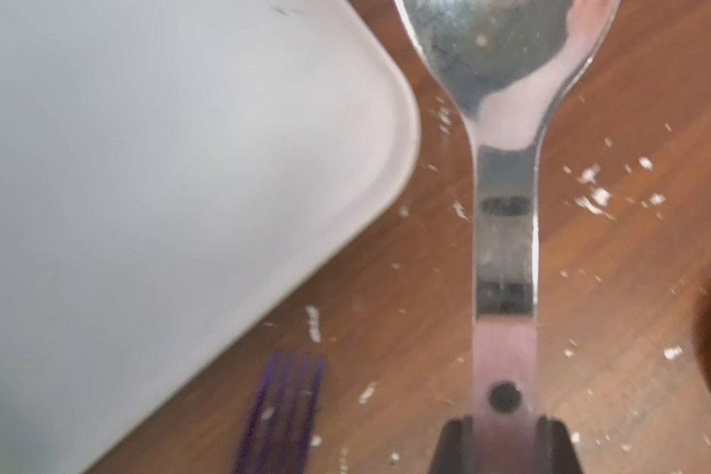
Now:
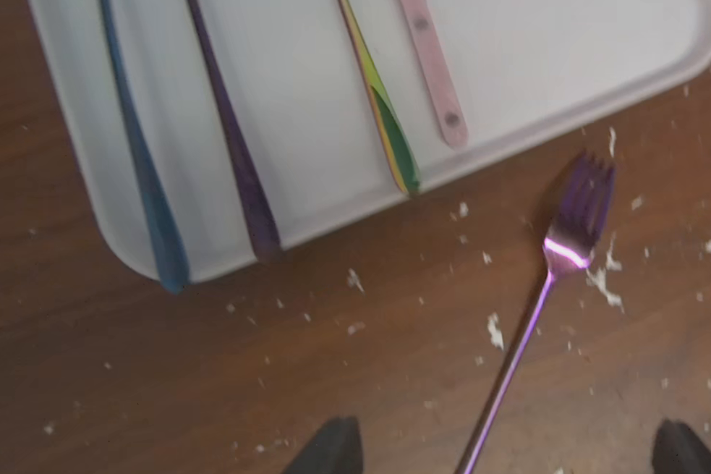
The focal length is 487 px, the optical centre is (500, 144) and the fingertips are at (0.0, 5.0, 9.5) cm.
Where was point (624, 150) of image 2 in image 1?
[333, 328]
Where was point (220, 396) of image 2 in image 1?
out of view
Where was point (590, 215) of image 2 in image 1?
[269, 466]
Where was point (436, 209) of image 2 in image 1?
out of view
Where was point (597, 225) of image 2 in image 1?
[290, 470]
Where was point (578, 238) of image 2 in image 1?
out of view
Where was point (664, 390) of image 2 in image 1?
out of view
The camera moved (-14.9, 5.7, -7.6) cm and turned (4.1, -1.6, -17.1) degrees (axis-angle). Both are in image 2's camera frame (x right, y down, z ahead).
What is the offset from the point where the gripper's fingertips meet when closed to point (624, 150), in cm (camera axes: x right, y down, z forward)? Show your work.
Same point in image 1: (333, 328)
Lens distortion: small
Corrected for the turn = (333, 328) rotated by (-4.1, 1.6, 17.1) degrees = (291, 309)
Disparity in x = 291 − 624 = -333 px
Pixels from centre = 291 − 500 = -209 px
Depth = (focal length × move right − pixels from centre × move ahead) ÷ disparity = (487 × (-14.9) − (-209) × (-7.6)) ÷ (-333) = (-7256.3 − 1588.4) ÷ (-333) = -8844.7 ÷ (-333) = 26.6 cm
Right of the camera = (x − centre x) × depth ÷ focal length = (624 − 500) × 26.6 ÷ 487 = 6.8 cm
Down from the camera = (y − centre y) × depth ÷ focal length = (150 − 144) × 26.6 ÷ 487 = 0.3 cm
From the fingertips = (right, down, depth) − fingertips = (6.8, 0.3, 26.6) − (0.0, 5.0, 9.5) = (6.8, -4.7, 17.1) cm
Is that point where the fingertips would close? no
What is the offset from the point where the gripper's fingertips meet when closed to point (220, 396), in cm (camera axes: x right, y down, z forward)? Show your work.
Same point in image 1: out of view, so can't triangulate
Estimated depth ≈ 21.2 cm
Right of the camera ≈ -12.2 cm
Down from the camera ≈ 10.2 cm
From the fingertips = (right, down, depth) − fingertips = (-12.2, 10.2, 21.2) − (0.0, 5.0, 9.5) = (-12.2, 5.2, 11.7) cm
Is that point where the fingertips would close? no
